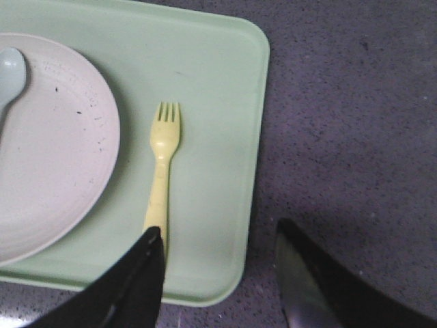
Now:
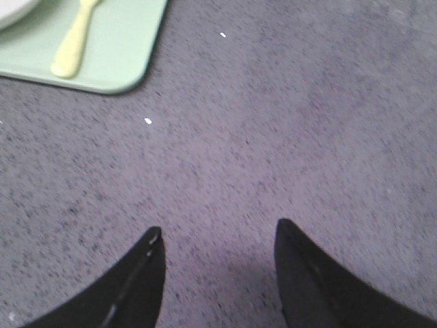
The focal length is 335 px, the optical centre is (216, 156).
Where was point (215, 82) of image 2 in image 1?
hidden
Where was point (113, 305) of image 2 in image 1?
on the gripper
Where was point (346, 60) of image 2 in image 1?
out of view
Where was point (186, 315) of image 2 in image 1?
out of view
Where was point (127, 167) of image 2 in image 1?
out of view
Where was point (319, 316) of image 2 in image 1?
on the gripper
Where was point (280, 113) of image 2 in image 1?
hidden
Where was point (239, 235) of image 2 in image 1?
out of view
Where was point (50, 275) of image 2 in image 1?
out of view
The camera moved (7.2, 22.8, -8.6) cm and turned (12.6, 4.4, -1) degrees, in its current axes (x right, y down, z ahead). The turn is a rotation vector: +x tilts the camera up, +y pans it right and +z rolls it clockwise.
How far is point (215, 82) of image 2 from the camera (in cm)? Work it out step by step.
Match in image 1: hidden, so can't triangulate
Depth by eye ≈ 34.2 cm
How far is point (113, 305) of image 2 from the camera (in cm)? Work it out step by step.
Match in image 1: it moves with the camera, so can't triangulate
Depth by eye ≈ 6.9 cm
